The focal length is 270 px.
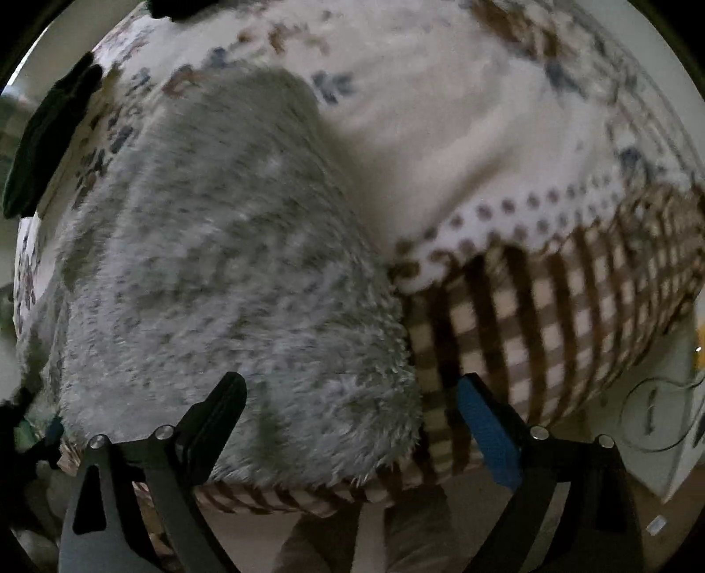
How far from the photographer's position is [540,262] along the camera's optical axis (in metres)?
0.149

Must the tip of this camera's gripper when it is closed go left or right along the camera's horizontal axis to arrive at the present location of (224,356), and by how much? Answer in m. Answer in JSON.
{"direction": "left", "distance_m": 0.066}

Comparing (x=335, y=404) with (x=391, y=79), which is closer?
(x=335, y=404)

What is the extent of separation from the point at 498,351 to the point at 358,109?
20.6 cm

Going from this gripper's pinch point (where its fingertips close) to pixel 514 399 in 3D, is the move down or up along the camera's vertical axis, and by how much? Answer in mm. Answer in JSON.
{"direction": "down", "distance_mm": 33}

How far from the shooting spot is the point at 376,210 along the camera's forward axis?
0.171m

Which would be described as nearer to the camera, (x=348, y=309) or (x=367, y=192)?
(x=348, y=309)

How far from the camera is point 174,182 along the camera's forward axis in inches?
4.11

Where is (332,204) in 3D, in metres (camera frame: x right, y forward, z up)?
(-0.011, 0.120, 0.045)

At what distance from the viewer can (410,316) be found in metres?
0.163

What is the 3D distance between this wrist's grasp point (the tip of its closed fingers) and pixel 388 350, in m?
0.020

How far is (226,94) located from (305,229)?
0.307 ft

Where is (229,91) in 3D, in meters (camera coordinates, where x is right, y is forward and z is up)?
(-0.068, 0.099, 0.113)

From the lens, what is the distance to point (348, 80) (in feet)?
0.568

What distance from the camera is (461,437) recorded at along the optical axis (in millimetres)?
162

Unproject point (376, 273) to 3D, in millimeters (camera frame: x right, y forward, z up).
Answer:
(11, 131, 13)

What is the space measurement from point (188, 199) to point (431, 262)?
0.144 meters

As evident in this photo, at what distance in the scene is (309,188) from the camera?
0.114 meters

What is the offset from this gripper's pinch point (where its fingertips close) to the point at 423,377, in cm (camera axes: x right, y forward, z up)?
(4.3, 3.2, -1.3)

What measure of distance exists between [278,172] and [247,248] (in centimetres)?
3.8

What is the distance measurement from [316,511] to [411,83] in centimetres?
38.4

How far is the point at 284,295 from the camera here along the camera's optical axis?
114 mm

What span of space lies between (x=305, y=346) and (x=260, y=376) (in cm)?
2.8

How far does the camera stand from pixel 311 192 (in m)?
0.115
